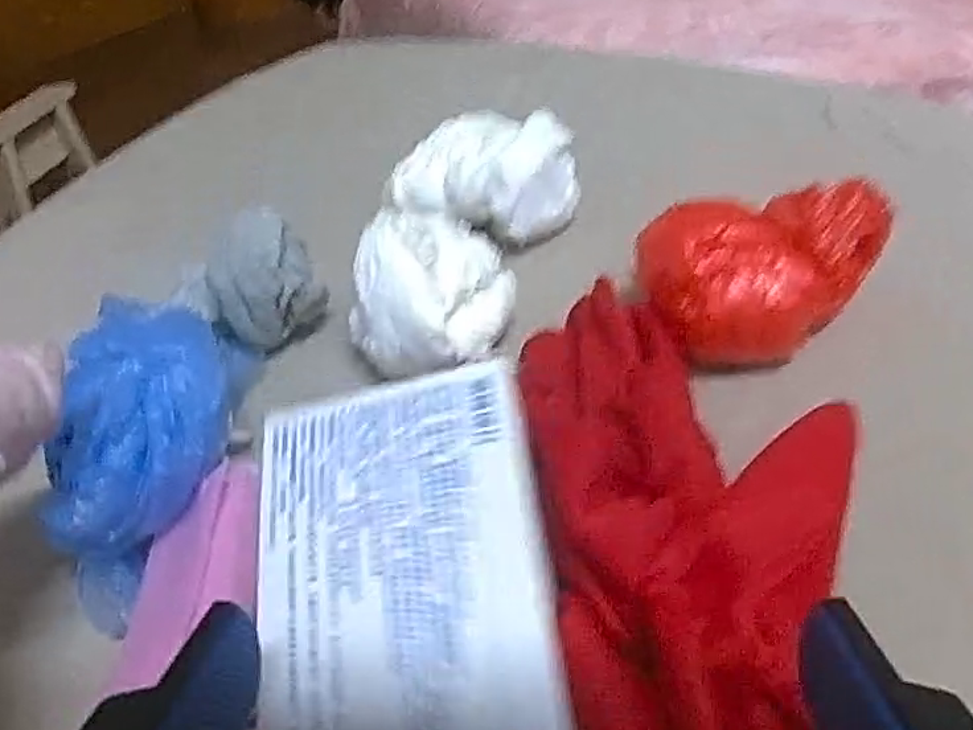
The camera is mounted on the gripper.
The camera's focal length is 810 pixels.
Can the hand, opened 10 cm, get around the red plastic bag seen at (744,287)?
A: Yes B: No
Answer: A
